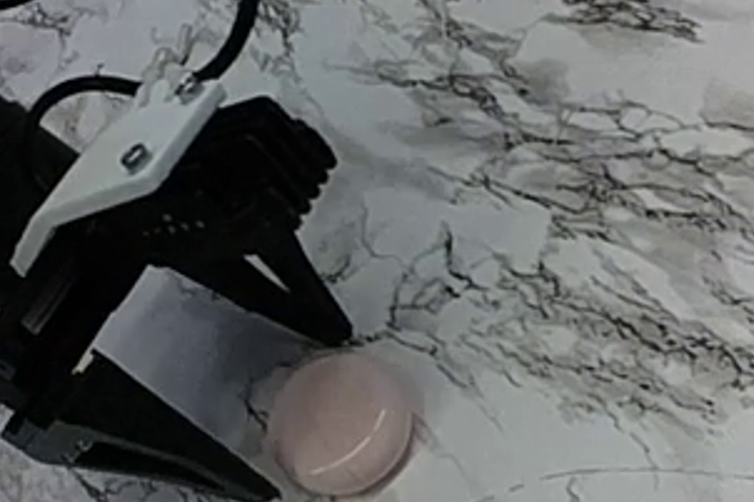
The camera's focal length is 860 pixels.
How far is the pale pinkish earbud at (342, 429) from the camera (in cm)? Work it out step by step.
True span: about 4.7 cm
Edges: (342, 355), (342, 493)
Apparent span = 493 - 355 = 138 px
Distance from the camera = focal length * true span / apparent span = 860 * 4.7 / 138 = 29.3 cm
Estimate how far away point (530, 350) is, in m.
0.285
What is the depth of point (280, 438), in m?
0.283
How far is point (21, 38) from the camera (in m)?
0.557
